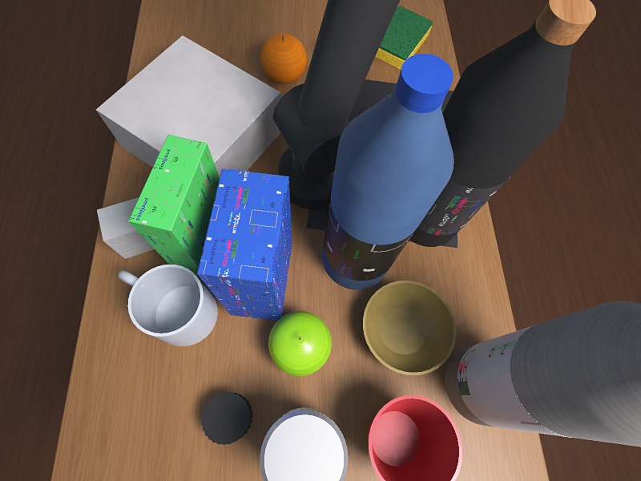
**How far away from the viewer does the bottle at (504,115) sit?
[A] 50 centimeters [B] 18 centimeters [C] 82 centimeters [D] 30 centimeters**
[D]

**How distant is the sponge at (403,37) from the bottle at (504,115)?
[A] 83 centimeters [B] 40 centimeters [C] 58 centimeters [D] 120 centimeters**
[B]

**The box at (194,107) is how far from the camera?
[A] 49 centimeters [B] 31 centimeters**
[A]

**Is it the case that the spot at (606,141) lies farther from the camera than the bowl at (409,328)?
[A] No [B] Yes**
[B]

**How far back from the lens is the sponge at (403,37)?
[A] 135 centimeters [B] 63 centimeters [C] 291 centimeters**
[B]

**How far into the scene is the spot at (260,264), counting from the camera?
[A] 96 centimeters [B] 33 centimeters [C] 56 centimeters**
[B]

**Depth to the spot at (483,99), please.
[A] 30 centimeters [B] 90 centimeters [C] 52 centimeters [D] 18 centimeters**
[A]

